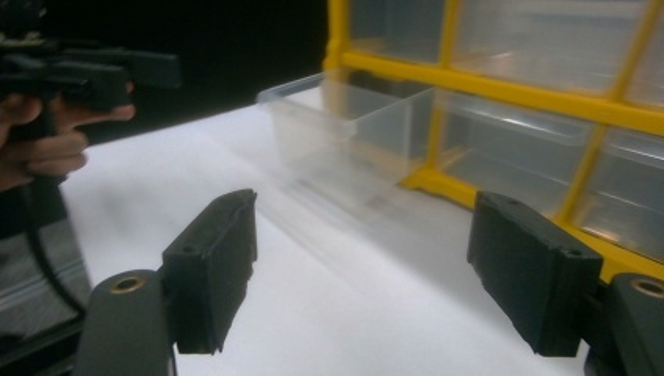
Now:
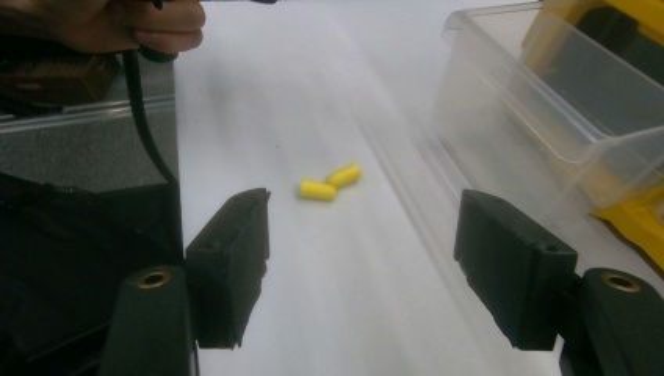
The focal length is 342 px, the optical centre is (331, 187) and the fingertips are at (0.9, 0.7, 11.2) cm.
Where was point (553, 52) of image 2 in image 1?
[345, 102]
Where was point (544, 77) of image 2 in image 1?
[351, 118]
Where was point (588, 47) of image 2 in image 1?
[364, 94]
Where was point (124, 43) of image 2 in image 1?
[17, 178]
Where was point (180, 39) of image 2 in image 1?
[68, 162]
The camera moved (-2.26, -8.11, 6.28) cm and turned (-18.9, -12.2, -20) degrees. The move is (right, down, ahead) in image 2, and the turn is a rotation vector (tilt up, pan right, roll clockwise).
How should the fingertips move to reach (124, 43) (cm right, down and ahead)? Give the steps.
Match in image 1: (17, 178)
Lens distortion: small
Without the rotation = (17, 178) rotated by (18.9, 12.2, 20) degrees = (144, -21)
Parallax in y = -21 - 43 = -64 px
Pixels from centre = -21 - 187 = -208 px
Depth = (focal length × move down - pixels from centre × move ahead) / parallax = (342 × (-8.11) - (-208) × 6.28) / (-64) = (-2773.62 - (-1306.24)) / (-64) = -1467.38 / (-64) = 22.9 cm
Right of the camera ≈ -14.1 cm
Down from the camera ≈ -9.8 cm
Offset = (right, down, depth) - fingertips = (-14.1, -9.8, 22.9) - (0.9, 0.7, 11.2) = (-15.0, -10.5, 11.7) cm
Would closing now pinch that exact spot? no
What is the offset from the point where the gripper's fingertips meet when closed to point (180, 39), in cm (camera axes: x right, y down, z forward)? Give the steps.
Match in image 1: (68, 162)
Lens distortion: small
Without the rotation = (68, 162) rotated by (18.9, 12.2, 20) degrees = (187, -25)
Parallax in y = -25 - 39 = -64 px
Pixels from centre = -25 - 187 = -212 px
Depth = (focal length × move down - pixels from centre × move ahead) / parallax = (342 × (-8.11) - (-212) × 6.28) / (-64) = (-2773.62 - (-1331.36)) / (-64) = -1442.26 / (-64) = 22.5 cm
Right of the camera = (x - centre x) × depth / focal length = (180 - 331) × 22.5 / 342 = -9.9 cm
Down from the camera = (y - centre y) × depth / focal length = (39 - 187) × 22.5 / 342 = -9.7 cm
Offset = (right, down, depth) - fingertips = (-9.9, -9.7, 22.5) - (0.9, 0.7, 11.2) = (-10.8, -10.4, 11.3) cm
Would closing now pinch that exact spot? no
